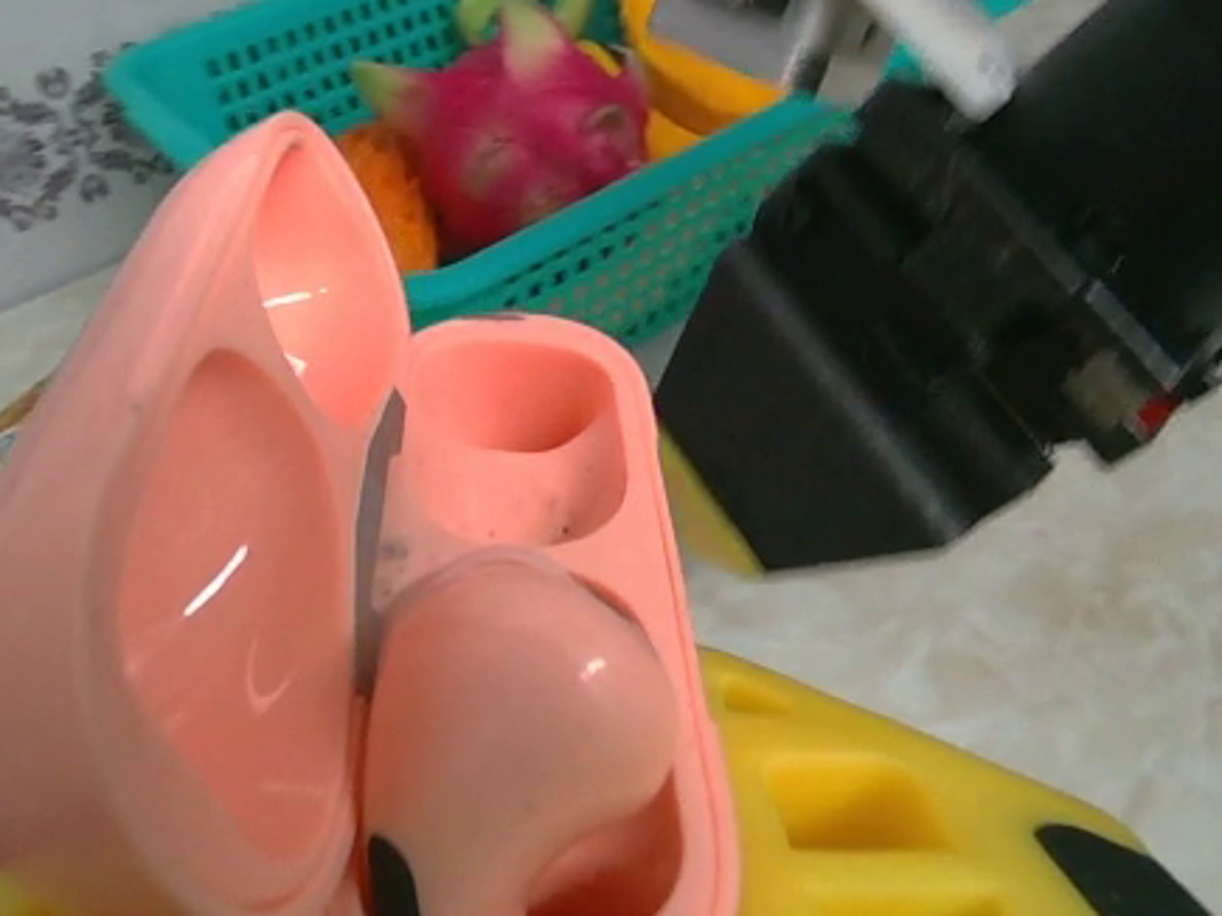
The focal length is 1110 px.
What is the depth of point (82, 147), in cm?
52.4
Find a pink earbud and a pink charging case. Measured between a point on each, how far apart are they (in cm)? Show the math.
Pink earbud: pixel (523, 712), depth ~ 5.5 cm
Pink charging case: pixel (169, 588), depth ~ 5.5 cm
Gap across the image ~ 1.9 cm
Depth gap = 5.5 - 5.5 = 0.0 cm
Total distance = sqrt(gap across the image**2 + depth gap**2) = sqrt(1.9**2 + 0.0**2) = 1.9 cm
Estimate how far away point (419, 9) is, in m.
0.57
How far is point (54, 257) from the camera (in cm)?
54.0
